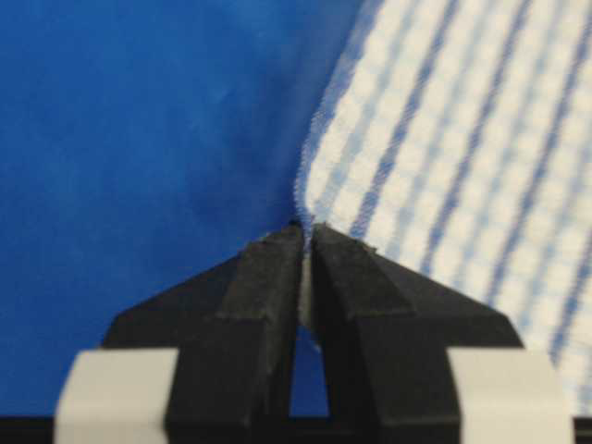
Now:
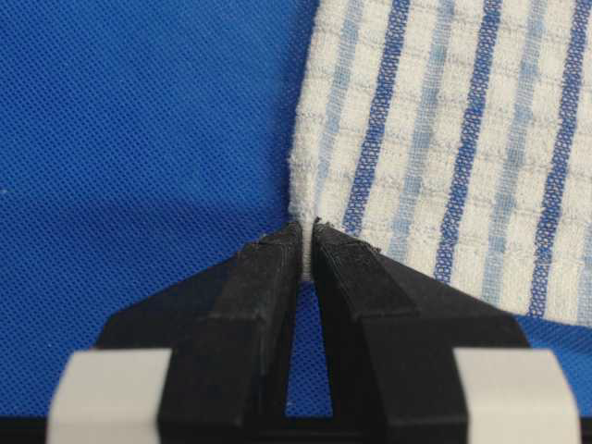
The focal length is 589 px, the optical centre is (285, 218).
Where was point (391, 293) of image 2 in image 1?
on the gripper
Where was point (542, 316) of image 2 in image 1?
out of view
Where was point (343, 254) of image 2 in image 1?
on the gripper
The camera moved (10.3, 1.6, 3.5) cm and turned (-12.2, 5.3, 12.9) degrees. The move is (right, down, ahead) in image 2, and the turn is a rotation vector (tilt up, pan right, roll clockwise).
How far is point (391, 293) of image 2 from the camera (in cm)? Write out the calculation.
Same point in image 1: it moves with the camera, so can't triangulate
Estimated depth ≈ 9.3 cm
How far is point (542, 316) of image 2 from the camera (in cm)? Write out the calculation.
Same point in image 1: out of view, so can't triangulate
Estimated depth ≈ 17.7 cm
